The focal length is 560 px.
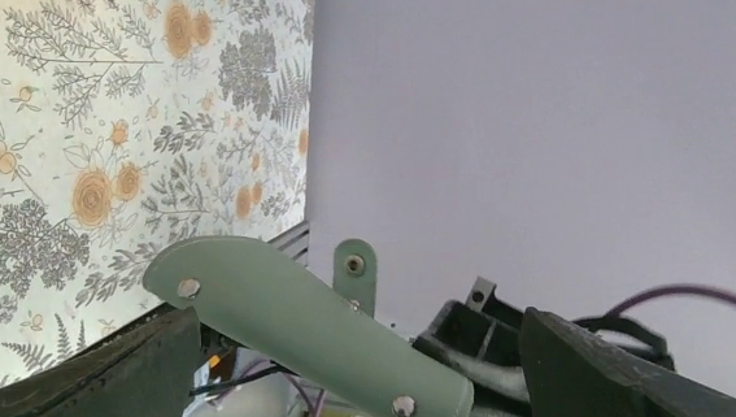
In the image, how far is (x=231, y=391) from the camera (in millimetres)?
660

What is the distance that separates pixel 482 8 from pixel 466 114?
14.7 centimetres

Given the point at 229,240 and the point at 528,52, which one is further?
the point at 528,52

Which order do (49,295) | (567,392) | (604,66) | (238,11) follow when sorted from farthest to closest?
(604,66), (238,11), (49,295), (567,392)

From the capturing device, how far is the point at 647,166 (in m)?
0.782

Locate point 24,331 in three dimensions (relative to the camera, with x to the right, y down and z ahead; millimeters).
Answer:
(-215, 77, 341)

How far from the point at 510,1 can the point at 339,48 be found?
252 millimetres

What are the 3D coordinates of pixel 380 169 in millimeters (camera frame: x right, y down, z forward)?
(20, -58, 866)

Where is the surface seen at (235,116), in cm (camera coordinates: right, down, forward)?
(-14.3, -9.8, 61.0)

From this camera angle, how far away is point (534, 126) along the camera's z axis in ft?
2.655

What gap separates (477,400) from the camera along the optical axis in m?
0.214

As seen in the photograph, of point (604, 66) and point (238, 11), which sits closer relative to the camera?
point (238, 11)

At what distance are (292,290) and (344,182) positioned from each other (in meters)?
0.713

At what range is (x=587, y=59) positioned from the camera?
77.9 cm

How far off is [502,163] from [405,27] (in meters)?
0.241

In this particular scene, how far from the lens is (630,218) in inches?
31.43

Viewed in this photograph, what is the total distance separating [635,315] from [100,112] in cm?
75.9

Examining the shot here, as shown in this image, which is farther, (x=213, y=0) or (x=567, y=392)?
(x=213, y=0)

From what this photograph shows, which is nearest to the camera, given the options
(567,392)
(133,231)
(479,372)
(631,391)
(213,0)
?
(631,391)

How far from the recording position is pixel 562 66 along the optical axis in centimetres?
78.8

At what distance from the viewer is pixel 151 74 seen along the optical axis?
45.1 centimetres

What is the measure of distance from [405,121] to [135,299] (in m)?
0.506

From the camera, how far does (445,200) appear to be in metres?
0.855
